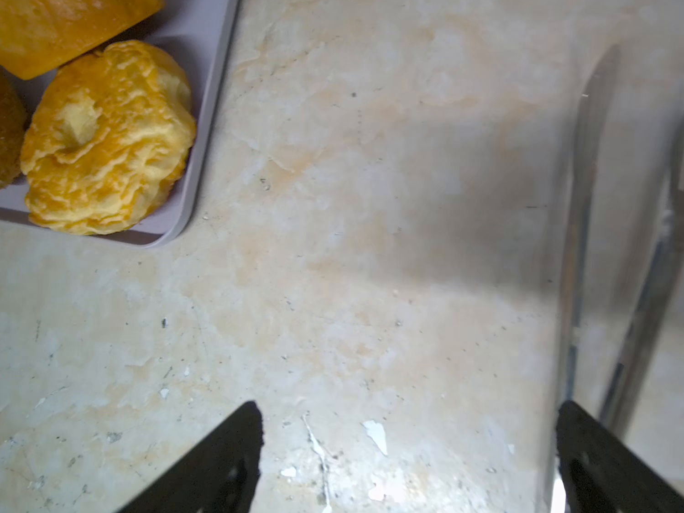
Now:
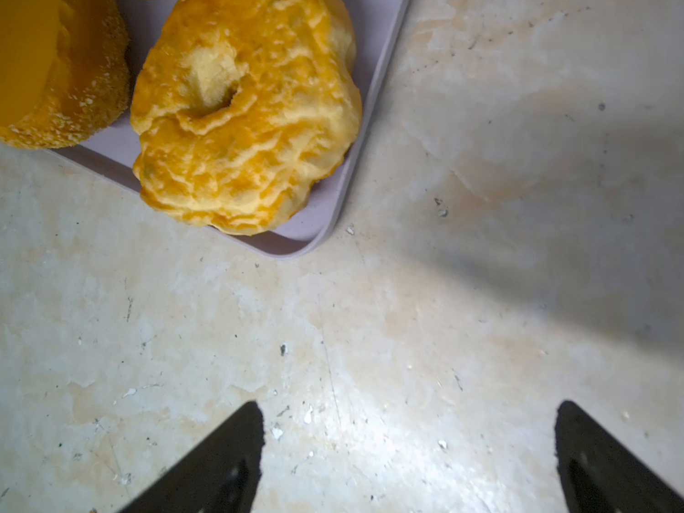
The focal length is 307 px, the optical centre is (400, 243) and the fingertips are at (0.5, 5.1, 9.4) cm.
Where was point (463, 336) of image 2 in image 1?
[289, 270]
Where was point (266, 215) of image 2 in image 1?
[127, 211]
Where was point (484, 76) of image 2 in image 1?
[282, 91]
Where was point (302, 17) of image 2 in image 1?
[137, 71]
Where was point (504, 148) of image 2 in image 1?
[300, 134]
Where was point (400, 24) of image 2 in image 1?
[222, 67]
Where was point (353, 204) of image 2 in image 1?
[205, 197]
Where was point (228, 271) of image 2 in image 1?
[118, 274]
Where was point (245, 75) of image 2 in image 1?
[100, 115]
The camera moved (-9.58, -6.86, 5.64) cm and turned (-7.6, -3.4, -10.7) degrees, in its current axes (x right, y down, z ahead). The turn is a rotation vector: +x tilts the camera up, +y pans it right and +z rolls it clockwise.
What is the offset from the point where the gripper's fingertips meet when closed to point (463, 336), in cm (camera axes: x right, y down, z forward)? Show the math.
Same point in image 1: (289, 270)
Lens distortion: small
Corrected for the turn = (289, 270) rotated by (7.6, 3.4, 10.7) degrees = (310, 210)
Disparity in x = 310 - 463 = -153 px
Pixels from centre = 310 - 400 = -90 px
Depth = (focal length · move right - pixels from centre · move ahead) / disparity = (307 · (-9.58) - (-90) · 5.64) / (-153) = (-2941.06 - (-507.6)) / (-153) = -2433.46 / (-153) = 15.9 cm
Right of the camera ≈ 3.3 cm
Down from the camera ≈ 4.5 cm
Offset = (right, down, depth) - fingertips = (3.3, 4.5, 15.9) - (0.5, 5.1, 9.4) = (2.8, -0.6, 6.5) cm
Between the fingers? no
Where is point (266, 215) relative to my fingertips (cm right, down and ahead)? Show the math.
Same point in image 1: (127, 211)
Lens distortion: small
Corrected for the turn = (127, 211) rotated by (7.6, 3.4, 10.7) degrees = (164, 124)
Disparity in x = 164 - 266 = -102 px
Pixels from centre = 164 - 400 = -236 px
Depth = (focal length · move right - pixels from centre · move ahead) / disparity = (307 · (-9.58) - (-236) · 5.64) / (-102) = (-2941.06 - (-1331.04)) / (-102) = -1610.02 / (-102) = 15.8 cm
Right of the camera = (x - centre x) · depth / focal length = (266 - 400) · 15.8 / 307 = -6.9 cm
Down from the camera = (y - centre y) · depth / focal length = (215 - 243) · 15.8 / 307 = -1.4 cm
Offset = (right, down, depth) - fingertips = (-6.9, -1.4, 15.8) - (0.5, 5.1, 9.4) = (-7.4, -6.5, 6.4) cm
Between the fingers? no
